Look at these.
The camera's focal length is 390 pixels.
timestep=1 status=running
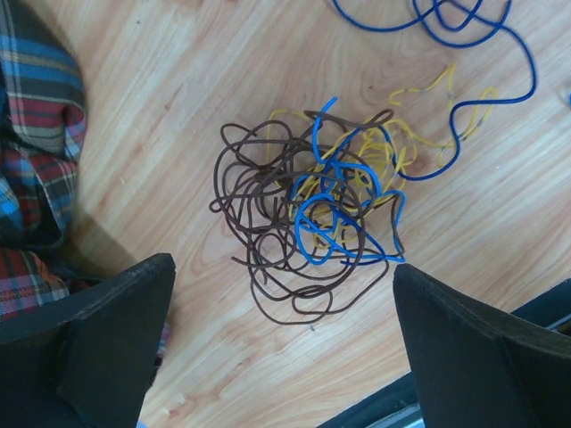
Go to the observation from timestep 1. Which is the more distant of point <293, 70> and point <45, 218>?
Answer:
Of point <293, 70> and point <45, 218>, the one sitting further away is point <45, 218>.
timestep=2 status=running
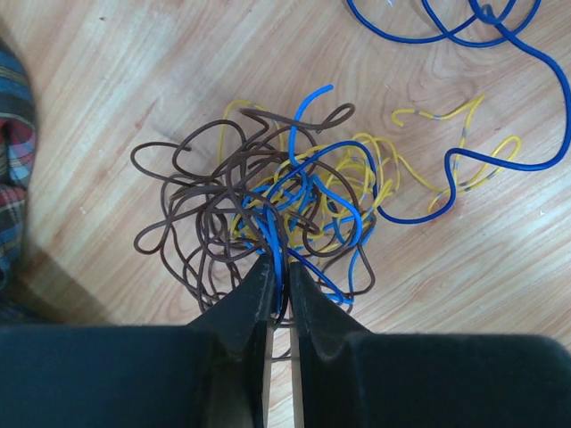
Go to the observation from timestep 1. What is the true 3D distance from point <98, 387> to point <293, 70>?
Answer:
The straight-line distance between point <98, 387> and point <293, 70> is 18.7 centimetres.
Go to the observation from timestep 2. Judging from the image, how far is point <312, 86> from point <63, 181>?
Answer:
distance from point <312, 86> to point <63, 181> is roughly 15.0 centimetres
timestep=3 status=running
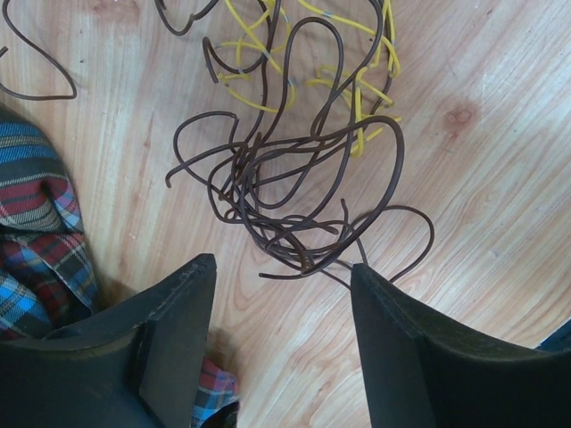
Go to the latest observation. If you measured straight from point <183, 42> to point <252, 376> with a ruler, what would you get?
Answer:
Taking depth into account, point <183, 42> and point <252, 376> are 22.9 centimetres apart.
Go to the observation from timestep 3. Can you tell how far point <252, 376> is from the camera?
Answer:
Along the camera's viewing axis, point <252, 376> is 28.6 centimetres out.
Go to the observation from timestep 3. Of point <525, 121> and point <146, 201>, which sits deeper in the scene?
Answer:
Of point <525, 121> and point <146, 201>, the camera is farther from point <146, 201>.
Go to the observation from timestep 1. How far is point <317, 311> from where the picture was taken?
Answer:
The camera sees point <317, 311> at a depth of 27.8 centimetres.
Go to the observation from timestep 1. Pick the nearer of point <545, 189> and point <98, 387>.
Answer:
Comparing point <545, 189> and point <98, 387>, the smaller distance from the camera belongs to point <98, 387>.
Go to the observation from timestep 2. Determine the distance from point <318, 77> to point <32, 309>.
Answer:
Point <318, 77> and point <32, 309> are 24.1 centimetres apart.
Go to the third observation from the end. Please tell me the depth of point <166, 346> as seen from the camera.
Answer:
The picture puts point <166, 346> at a depth of 31.3 centimetres.
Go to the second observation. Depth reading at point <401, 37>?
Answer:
The z-distance from the camera to point <401, 37> is 16.4 centimetres.
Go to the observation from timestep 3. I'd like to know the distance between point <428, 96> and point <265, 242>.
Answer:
Straight-line distance, point <428, 96> to point <265, 242>: 11.2 centimetres.
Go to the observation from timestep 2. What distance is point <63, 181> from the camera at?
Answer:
Along the camera's viewing axis, point <63, 181> is 21.8 centimetres out.
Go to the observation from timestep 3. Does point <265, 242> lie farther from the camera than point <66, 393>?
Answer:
yes
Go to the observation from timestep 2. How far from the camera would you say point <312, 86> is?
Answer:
The z-distance from the camera to point <312, 86> is 17.7 centimetres.
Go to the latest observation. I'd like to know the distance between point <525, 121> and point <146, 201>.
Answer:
Point <525, 121> and point <146, 201> sit about 20.0 centimetres from each other.
